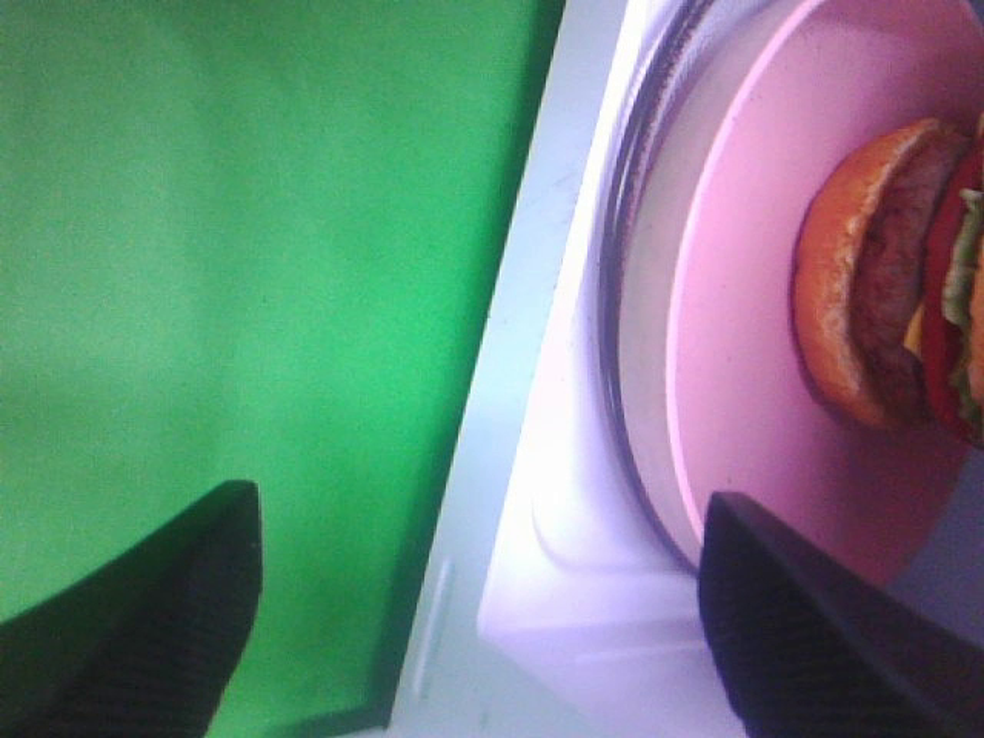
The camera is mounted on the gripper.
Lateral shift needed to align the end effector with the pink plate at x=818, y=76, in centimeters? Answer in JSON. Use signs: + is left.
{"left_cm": -10.3}
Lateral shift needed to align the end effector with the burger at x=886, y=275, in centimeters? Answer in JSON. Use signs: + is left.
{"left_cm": -11.6}
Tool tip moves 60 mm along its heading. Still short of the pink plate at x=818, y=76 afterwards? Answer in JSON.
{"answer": true}
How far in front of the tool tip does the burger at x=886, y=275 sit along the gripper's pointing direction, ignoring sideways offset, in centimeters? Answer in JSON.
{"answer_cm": 11.3}
